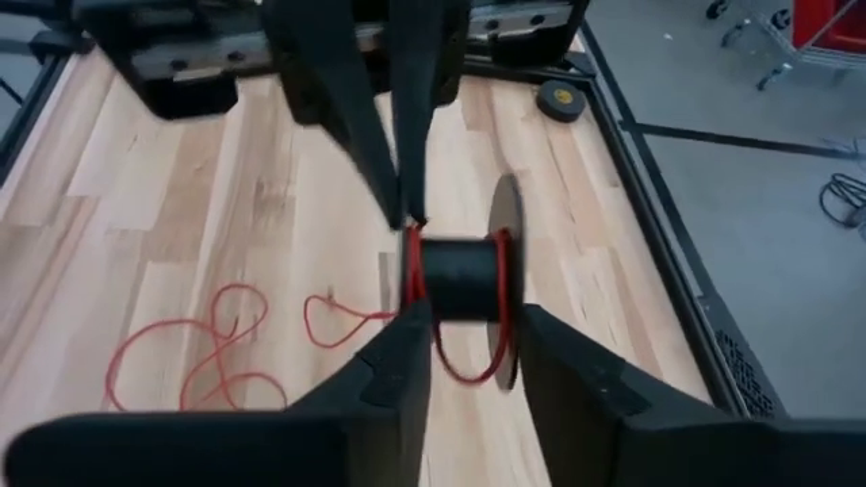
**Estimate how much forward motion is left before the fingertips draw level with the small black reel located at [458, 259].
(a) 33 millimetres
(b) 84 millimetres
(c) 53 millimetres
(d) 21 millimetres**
(d)

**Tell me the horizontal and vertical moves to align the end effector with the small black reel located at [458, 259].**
Left 4 millimetres and up 8 millimetres

